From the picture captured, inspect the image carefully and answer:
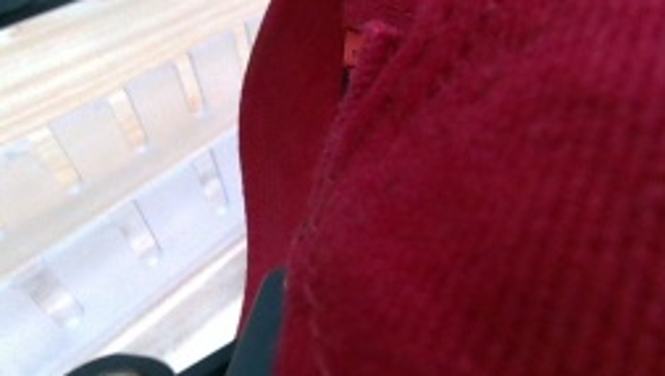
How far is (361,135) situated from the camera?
70 mm

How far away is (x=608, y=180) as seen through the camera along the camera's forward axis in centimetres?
4.9

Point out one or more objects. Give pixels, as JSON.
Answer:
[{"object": "clear plastic rack", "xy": [80, 227]}]

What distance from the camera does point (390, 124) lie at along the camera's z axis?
2.67 inches

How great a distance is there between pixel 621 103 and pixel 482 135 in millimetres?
13

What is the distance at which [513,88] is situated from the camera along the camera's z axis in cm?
5.6

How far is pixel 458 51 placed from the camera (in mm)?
63

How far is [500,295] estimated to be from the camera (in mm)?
53

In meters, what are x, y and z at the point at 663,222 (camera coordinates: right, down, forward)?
(0.028, 0.003, 0.047)

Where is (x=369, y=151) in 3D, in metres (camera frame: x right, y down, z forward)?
(0.005, -0.005, 0.069)

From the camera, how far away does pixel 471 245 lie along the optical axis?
0.055 metres

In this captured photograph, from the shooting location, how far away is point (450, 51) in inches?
2.48
